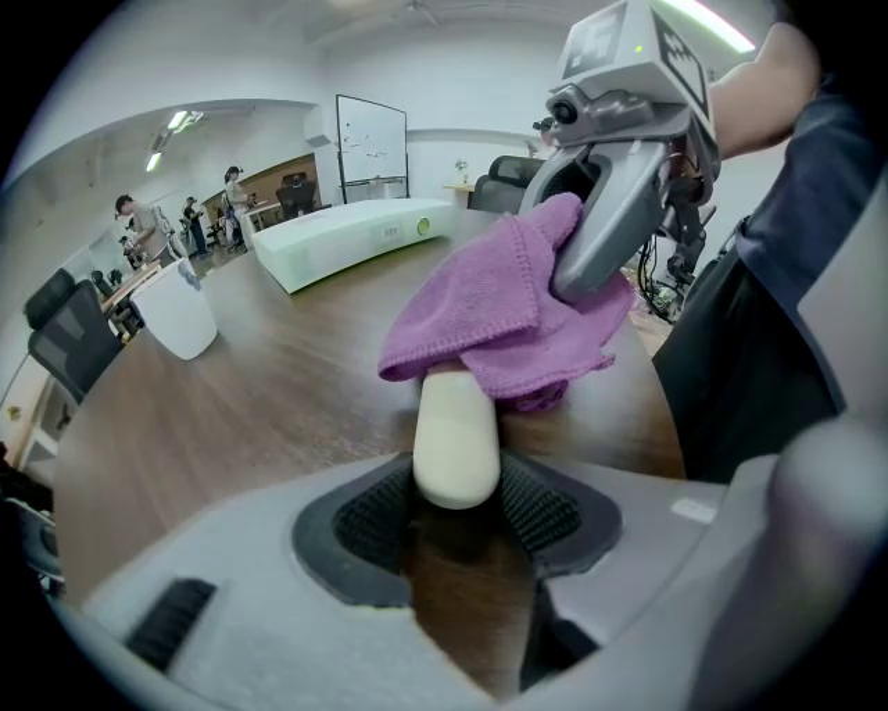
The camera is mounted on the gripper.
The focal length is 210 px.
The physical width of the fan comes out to 0.04 meters.
